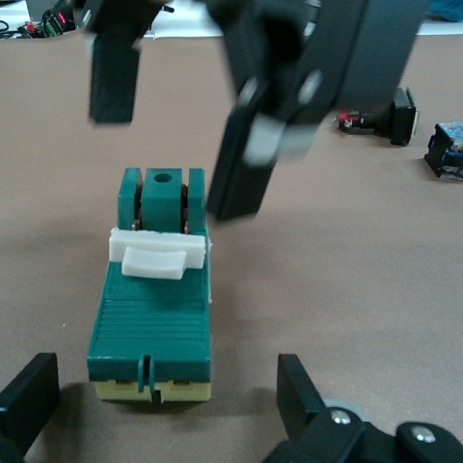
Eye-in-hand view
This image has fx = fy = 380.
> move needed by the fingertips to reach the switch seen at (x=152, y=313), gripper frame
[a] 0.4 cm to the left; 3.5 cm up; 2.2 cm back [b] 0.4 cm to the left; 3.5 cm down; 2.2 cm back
a
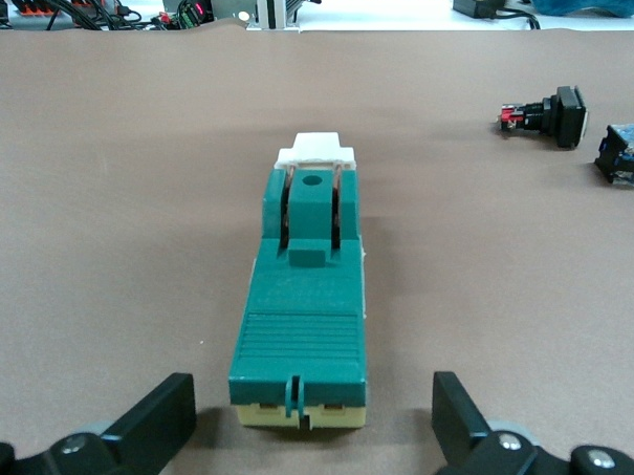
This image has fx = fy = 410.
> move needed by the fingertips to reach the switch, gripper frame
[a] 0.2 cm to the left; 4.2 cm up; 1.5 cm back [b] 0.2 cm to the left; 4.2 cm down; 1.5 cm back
a
